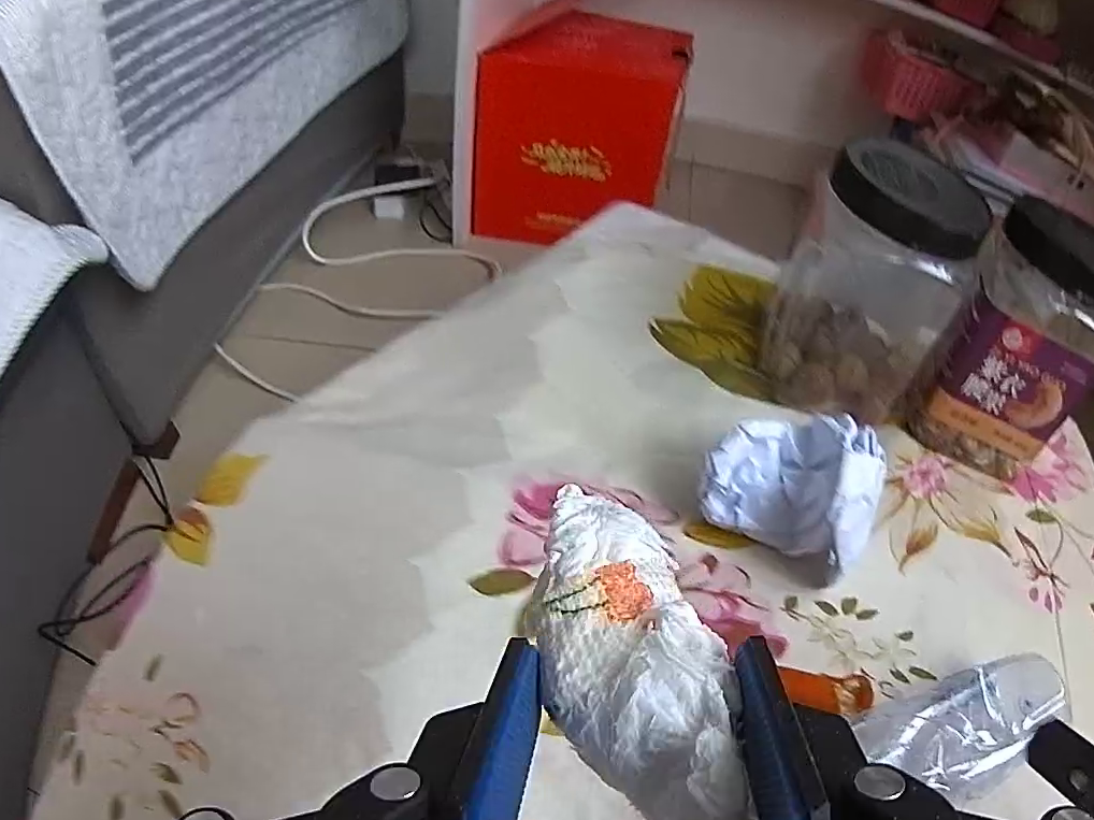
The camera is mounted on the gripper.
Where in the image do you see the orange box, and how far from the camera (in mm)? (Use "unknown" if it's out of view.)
(577, 130), 759 millimetres
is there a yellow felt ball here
no
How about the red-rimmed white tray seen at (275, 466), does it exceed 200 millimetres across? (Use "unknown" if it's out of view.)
unknown
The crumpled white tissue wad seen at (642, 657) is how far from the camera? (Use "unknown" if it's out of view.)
110 millimetres
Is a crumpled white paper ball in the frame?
yes
